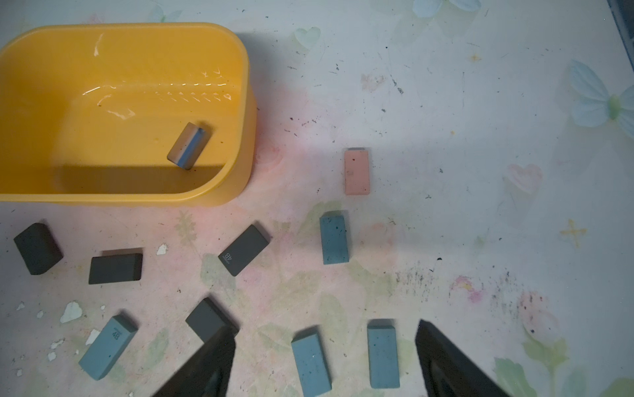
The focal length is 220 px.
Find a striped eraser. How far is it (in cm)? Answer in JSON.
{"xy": [190, 144], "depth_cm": 23.5}
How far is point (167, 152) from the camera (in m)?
0.253
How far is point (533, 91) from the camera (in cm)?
26.4
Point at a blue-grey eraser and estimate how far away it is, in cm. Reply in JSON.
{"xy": [102, 354], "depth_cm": 20.3}
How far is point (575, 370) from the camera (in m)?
0.200
